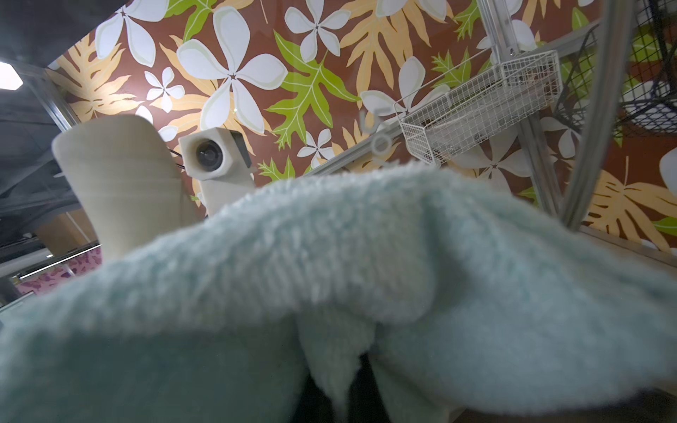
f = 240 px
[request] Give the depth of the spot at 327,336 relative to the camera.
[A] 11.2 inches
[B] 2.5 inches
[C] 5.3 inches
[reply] [B]
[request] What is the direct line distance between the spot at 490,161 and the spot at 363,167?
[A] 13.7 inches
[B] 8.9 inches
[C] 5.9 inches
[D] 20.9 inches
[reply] [A]
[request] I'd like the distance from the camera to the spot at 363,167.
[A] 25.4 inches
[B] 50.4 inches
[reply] [A]
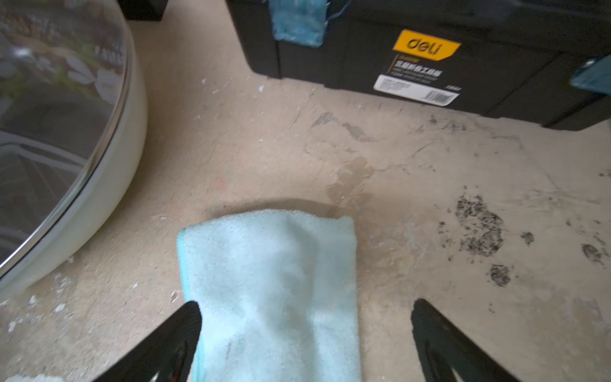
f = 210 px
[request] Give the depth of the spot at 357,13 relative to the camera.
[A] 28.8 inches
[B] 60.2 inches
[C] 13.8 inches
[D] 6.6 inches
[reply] [D]
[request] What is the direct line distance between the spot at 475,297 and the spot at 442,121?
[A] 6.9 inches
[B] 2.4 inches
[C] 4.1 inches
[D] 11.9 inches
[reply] [A]
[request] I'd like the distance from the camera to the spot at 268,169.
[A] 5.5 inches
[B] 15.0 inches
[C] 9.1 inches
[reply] [C]
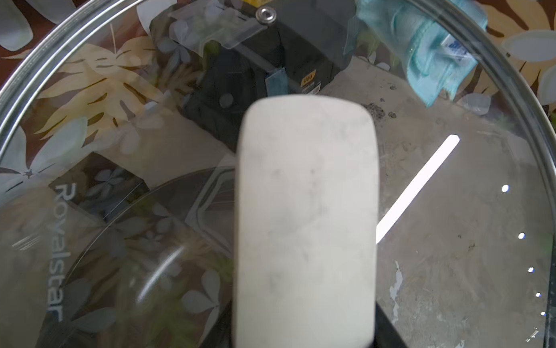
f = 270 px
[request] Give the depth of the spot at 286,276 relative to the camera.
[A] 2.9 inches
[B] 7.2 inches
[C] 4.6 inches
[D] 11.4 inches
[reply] [A]
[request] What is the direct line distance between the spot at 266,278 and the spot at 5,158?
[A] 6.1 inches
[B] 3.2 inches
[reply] [A]
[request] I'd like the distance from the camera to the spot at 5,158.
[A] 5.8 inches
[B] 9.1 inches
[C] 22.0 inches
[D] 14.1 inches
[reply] [A]
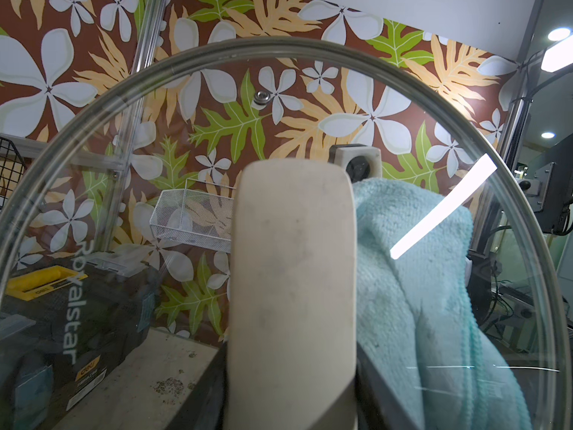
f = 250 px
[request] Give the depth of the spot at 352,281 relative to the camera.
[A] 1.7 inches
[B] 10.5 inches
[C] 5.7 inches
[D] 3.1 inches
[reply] [D]
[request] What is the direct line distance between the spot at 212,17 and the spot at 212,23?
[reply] 0.6 inches
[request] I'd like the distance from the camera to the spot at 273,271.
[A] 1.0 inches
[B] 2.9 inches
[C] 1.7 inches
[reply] [B]
